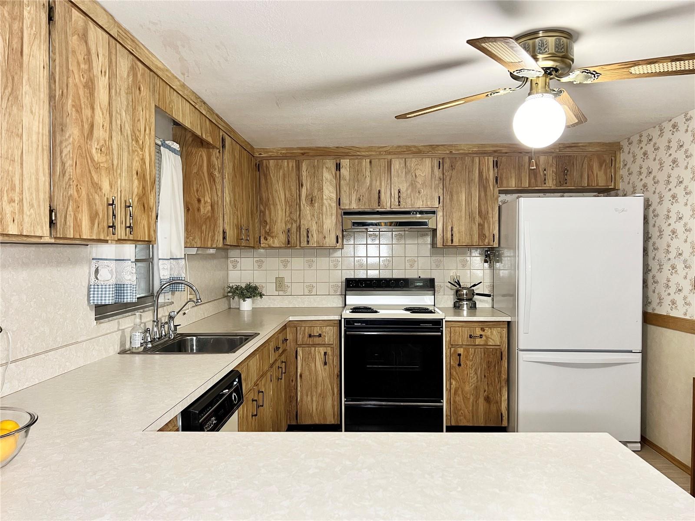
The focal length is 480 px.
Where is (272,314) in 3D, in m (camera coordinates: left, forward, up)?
(0.59, 3.81, -0.43)

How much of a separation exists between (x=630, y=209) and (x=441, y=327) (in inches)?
59.4

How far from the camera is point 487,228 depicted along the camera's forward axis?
154 inches

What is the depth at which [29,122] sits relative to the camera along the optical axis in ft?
4.41

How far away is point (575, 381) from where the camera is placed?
326cm

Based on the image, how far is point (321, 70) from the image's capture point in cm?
229

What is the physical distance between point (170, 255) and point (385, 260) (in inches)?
81.3

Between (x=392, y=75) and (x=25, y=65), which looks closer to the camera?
(x=25, y=65)

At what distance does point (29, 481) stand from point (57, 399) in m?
0.63

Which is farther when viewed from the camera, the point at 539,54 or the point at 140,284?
the point at 140,284

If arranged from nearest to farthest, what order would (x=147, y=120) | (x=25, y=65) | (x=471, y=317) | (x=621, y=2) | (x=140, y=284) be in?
(x=25, y=65)
(x=621, y=2)
(x=147, y=120)
(x=140, y=284)
(x=471, y=317)

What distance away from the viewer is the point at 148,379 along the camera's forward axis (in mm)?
1873

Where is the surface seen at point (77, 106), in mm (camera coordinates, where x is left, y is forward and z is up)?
(857, 1531, 488)

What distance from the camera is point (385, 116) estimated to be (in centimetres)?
302

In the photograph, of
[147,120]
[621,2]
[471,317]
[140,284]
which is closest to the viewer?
[621,2]

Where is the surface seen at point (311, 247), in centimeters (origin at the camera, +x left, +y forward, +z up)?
(30, 399, 11)

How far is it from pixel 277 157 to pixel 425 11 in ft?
7.91

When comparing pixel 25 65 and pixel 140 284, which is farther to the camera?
pixel 140 284

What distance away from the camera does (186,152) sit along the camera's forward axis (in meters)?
3.04

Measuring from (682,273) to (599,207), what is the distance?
2.09 feet

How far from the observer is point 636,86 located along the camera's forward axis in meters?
2.52

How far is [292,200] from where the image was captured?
157 inches

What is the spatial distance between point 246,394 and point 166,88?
1563mm
